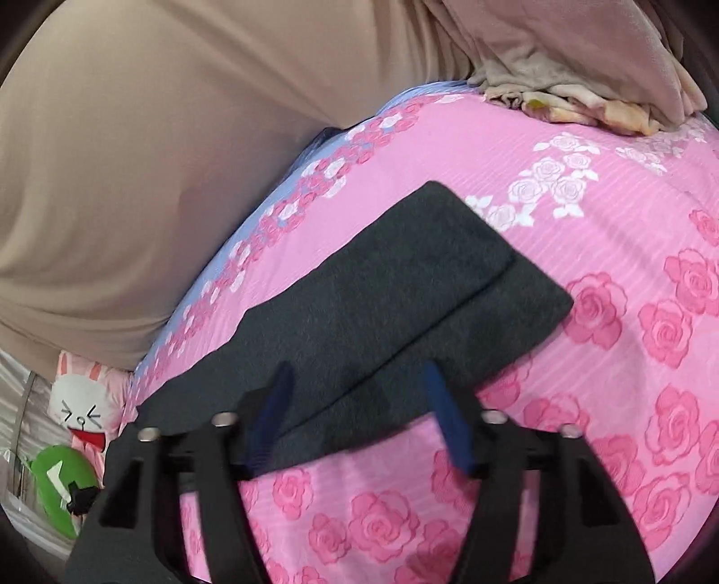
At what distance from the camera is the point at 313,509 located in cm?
12.4

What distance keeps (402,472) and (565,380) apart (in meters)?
0.09

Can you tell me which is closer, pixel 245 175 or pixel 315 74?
pixel 315 74

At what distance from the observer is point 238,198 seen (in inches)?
18.46

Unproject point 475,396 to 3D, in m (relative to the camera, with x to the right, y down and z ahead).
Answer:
(0.039, 0.035, 0.083)

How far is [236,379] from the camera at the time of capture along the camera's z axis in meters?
0.23

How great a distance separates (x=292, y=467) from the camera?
0.15 meters

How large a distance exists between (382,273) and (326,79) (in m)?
0.34

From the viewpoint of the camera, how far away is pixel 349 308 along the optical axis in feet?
0.62

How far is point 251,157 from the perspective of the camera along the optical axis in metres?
0.42

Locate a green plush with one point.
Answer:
(62, 481)

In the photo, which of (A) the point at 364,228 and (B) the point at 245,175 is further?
(B) the point at 245,175

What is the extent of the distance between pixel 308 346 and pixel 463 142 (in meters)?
0.22

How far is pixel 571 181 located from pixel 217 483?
0.726 ft

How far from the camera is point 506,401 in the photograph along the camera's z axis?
10.3 centimetres

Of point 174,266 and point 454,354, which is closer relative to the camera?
point 454,354

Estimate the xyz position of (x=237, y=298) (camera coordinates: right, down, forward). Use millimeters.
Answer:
(-163, 7, 350)

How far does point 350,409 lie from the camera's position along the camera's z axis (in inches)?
5.85

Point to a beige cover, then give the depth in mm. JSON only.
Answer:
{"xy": [157, 134], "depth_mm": 292}
